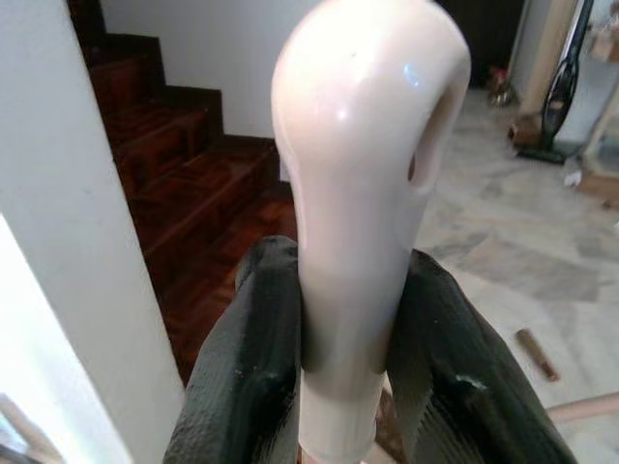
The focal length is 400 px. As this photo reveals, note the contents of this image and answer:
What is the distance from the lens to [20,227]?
1.260 ft

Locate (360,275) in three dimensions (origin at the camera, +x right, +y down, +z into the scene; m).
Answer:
(0.008, 0.007, 0.066)

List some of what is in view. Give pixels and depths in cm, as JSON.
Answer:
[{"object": "small brown scrap", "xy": [535, 354], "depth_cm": 101.7}]

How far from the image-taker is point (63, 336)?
0.459 meters

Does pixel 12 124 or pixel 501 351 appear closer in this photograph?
pixel 501 351

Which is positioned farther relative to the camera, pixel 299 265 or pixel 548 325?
pixel 548 325

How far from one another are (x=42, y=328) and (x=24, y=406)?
30.0 cm

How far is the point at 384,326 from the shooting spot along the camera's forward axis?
0.075 metres

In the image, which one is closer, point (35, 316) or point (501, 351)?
point (501, 351)

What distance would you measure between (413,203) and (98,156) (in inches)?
18.80

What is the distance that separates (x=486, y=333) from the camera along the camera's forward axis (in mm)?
62

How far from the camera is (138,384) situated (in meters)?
0.597

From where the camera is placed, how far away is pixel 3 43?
13.49 inches

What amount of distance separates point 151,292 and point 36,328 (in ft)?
0.488

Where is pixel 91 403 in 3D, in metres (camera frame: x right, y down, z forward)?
(-0.308, 0.238, 0.542)

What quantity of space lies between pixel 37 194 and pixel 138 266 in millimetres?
180

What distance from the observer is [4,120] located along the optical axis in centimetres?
35.3

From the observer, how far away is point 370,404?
9.3cm
